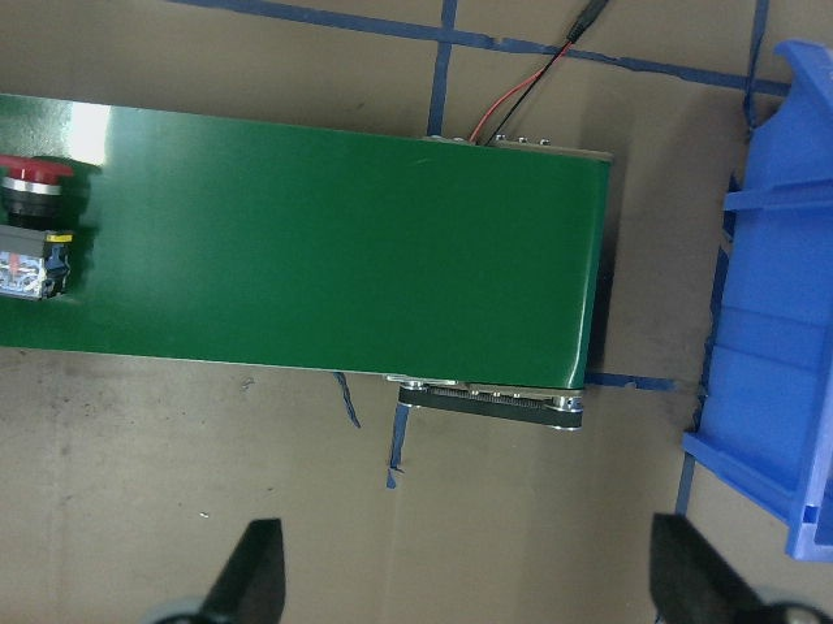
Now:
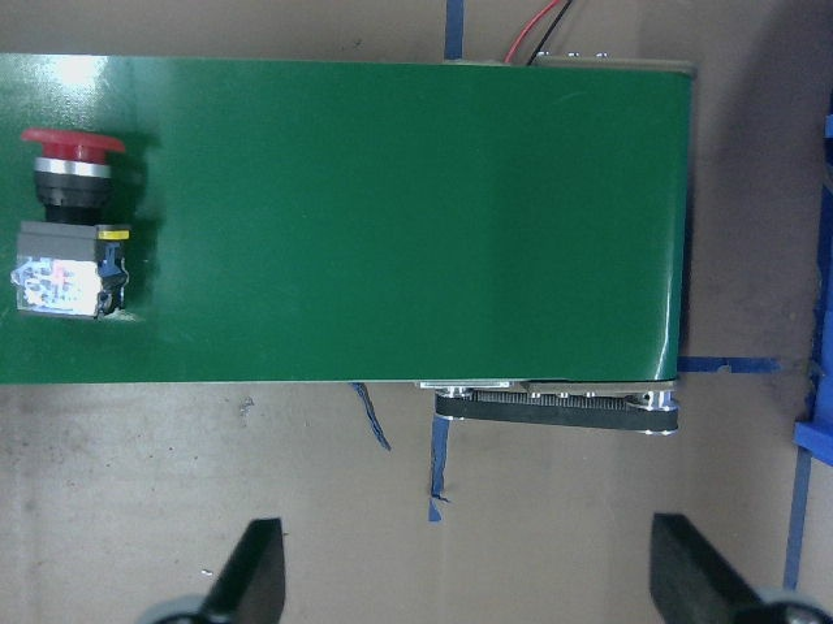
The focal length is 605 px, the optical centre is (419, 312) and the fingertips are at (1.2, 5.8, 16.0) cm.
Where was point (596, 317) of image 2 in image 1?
[524, 337]
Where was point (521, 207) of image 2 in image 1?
[470, 250]
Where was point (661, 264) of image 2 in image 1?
[577, 299]
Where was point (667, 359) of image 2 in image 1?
[576, 373]
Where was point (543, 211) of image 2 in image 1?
[487, 254]
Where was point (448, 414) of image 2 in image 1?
[408, 402]
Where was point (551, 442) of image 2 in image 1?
[488, 431]
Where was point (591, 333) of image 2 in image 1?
[519, 348]
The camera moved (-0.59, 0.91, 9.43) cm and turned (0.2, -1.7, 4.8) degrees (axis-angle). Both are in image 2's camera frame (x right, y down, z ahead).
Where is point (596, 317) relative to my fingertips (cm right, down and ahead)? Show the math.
Match in image 1: (524, 337)
Lens distortion: small
Corrected for the turn = (524, 337) rotated by (-0.2, 1.7, -4.8) degrees = (544, 330)
Shift in x = 544 - 596 = -52 px
Pixels from centre = 544 - 419 = 125 px
Depth = (focal length × move right - pixels from centre × move ahead) / shift = (605 × (-0.59) - 125 × 9.43) / (-52) = (-356.95 - 1178.75) / (-52) = -1535.7 / (-52) = 29.5 cm
Right of the camera = (x - centre x) × depth / focal length = (596 - 419) × 29.5 / 605 = 8.6 cm
Down from the camera = (y - centre y) × depth / focal length = (317 - 312) × 29.5 / 605 = 0.2 cm
From the fingertips = (right, down, depth) - fingertips = (8.6, 0.2, 29.5) - (1.2, 5.8, 16.0) = (7.4, -5.6, 13.5) cm
If I closed now, would that point be between the fingertips? no
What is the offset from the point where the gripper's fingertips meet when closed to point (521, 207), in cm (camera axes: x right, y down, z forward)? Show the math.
Match in image 1: (470, 250)
Lens distortion: small
Corrected for the turn = (470, 250) rotated by (-0.2, 1.7, -4.8) degrees = (483, 247)
Shift in y = 247 - 207 = 40 px
Pixels from centre = 247 - 312 = -65 px
Depth = (focal length × move down - pixels from centre × move ahead) / shift = (605 × 0.91 - (-65) × 9.43) / 40 = (550.55 - (-612.95)) / 40 = 1163.5 / 40 = 29.1 cm
Right of the camera = (x - centre x) × depth / focal length = (521 - 419) × 29.1 / 605 = 4.9 cm
Down from the camera = (y - centre y) × depth / focal length = (207 - 312) × 29.1 / 605 = -5.1 cm
From the fingertips = (right, down, depth) - fingertips = (4.9, -5.1, 29.1) - (1.2, 5.8, 16.0) = (3.7, -10.9, 13.1) cm
If I closed now, would that point be between the fingertips? no
